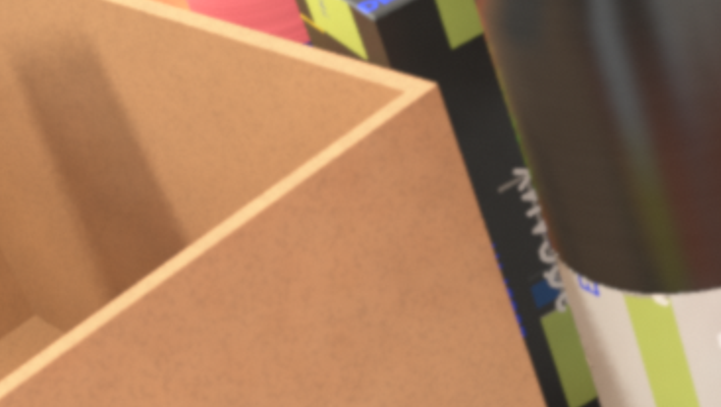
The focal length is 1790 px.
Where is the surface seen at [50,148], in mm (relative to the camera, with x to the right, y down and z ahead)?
(-121, -22, 699)

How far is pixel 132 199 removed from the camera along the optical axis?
0.658 m

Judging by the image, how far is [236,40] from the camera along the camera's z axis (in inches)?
20.25

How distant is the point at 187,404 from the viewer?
430mm

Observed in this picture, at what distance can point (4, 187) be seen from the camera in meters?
0.777

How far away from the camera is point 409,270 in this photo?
464 millimetres

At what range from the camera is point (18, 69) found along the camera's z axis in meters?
0.674

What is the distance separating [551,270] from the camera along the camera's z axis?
572 millimetres

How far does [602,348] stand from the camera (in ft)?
1.615

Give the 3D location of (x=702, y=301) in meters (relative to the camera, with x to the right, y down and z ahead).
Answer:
(0.087, 0.025, 0.459)

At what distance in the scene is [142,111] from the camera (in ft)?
1.973
